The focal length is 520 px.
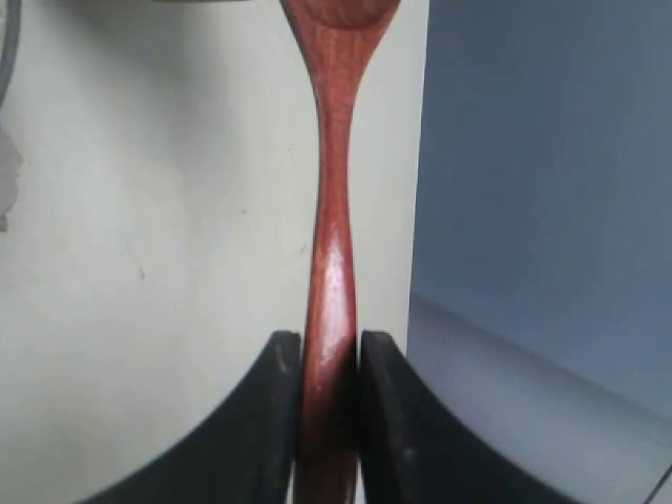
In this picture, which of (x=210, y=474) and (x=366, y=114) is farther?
(x=366, y=114)

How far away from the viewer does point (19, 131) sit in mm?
196

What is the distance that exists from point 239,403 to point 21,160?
166 mm

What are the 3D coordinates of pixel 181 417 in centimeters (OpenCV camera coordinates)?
(-9.9, 12.0, 33.6)

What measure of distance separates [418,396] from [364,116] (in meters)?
0.329

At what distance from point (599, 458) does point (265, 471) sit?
41.79 inches

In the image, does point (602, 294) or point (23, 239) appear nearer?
point (23, 239)

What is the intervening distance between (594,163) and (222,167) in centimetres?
53.4

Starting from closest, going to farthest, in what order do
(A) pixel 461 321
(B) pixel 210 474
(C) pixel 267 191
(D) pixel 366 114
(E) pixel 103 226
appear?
(B) pixel 210 474 → (E) pixel 103 226 → (C) pixel 267 191 → (D) pixel 366 114 → (A) pixel 461 321

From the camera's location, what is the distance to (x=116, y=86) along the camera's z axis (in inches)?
8.74

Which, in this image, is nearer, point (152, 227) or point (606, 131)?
point (152, 227)

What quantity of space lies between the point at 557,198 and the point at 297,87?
0.512 m

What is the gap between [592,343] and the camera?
811 millimetres

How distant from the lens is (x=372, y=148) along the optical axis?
42.2cm

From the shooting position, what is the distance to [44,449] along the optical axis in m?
0.256

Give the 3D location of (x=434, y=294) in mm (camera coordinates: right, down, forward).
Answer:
(190, 123, 993)

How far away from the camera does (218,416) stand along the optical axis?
80mm

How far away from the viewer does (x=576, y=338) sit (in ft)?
2.712

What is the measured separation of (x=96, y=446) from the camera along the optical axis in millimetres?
284

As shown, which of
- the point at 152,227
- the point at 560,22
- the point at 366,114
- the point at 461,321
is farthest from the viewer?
the point at 461,321

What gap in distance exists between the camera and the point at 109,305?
0.848ft

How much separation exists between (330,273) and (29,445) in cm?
22.1

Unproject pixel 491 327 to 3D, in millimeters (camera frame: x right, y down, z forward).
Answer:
(284, 175, 939)
